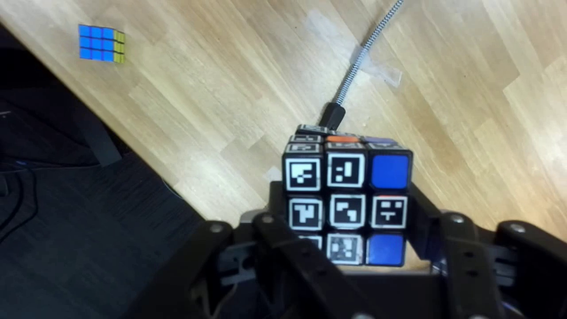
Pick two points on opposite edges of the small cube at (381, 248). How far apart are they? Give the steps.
Actual span: about 1.7 cm
Opposite edges: (366, 248), (404, 250)
Span in the image = sqrt((404 - 366)^2 + (250 - 248)^2) = 38 px
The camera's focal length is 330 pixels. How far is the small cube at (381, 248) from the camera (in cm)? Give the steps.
Distance from the camera = focal length * actual span / span in the image = 330 * 1.7 / 38 = 14.8 cm
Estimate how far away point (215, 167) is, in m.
0.367
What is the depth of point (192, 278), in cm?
9.1
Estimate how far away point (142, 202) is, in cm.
110.1
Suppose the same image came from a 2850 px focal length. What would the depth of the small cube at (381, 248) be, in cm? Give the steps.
Distance from the camera = focal length * actual span / span in the image = 2850 * 1.7 / 38 = 127.5 cm
